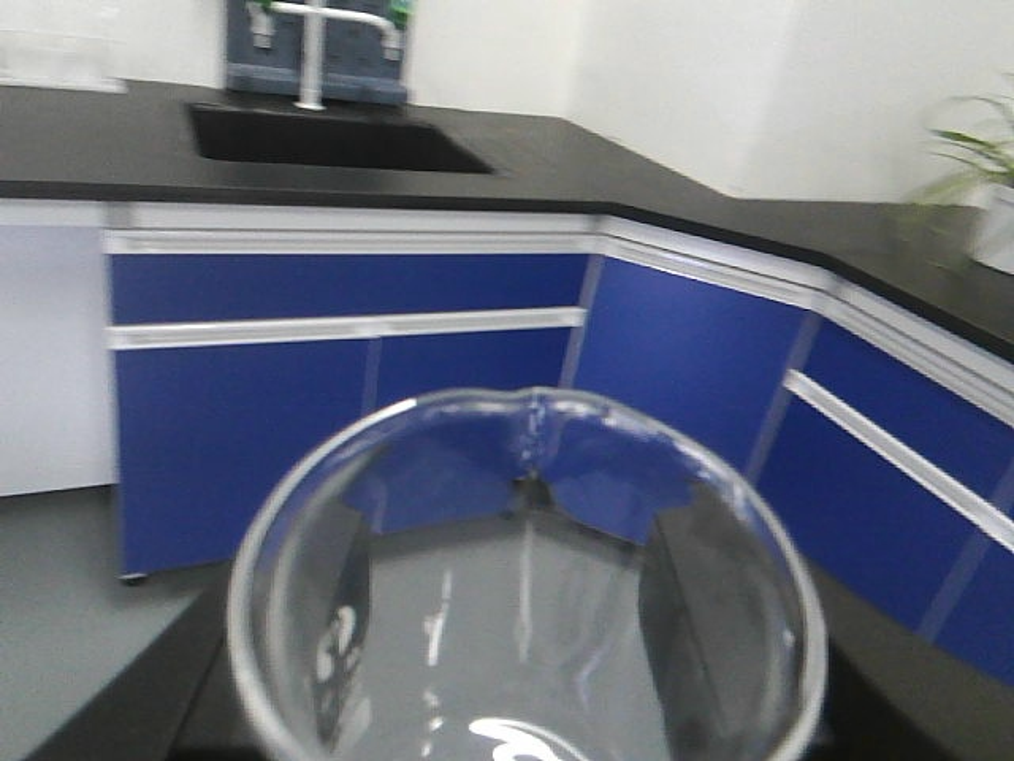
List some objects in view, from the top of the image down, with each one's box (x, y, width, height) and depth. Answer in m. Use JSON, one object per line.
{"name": "white faucet", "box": [247, 0, 154, 111], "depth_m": 1.505}
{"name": "black sink", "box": [189, 103, 304, 71], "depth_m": 1.547}
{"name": "blue kitchen cabinet", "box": [111, 254, 477, 71], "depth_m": 1.145}
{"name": "blue kitchen cabinet", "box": [575, 260, 230, 208], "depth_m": 1.392}
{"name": "blue kitchen cabinet", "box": [805, 322, 209, 177], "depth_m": 1.074}
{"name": "blue kitchen cabinet", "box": [377, 328, 193, 78], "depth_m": 1.371}
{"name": "blue kitchen cabinet", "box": [116, 341, 250, 233], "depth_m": 1.266}
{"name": "blue kitchen cabinet", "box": [757, 400, 216, 229], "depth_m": 1.243}

